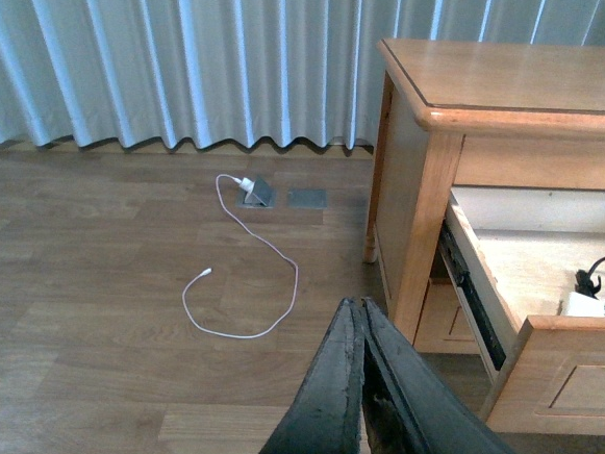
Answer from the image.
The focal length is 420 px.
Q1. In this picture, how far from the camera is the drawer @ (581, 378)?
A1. 33 cm

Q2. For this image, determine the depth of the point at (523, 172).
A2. 47 cm

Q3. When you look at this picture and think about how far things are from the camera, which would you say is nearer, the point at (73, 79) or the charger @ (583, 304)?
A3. the charger @ (583, 304)

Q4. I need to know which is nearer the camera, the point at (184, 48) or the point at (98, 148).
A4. the point at (184, 48)

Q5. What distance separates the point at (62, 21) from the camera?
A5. 134 cm

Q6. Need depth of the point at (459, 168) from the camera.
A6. 47 cm

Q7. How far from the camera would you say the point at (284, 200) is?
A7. 131 cm

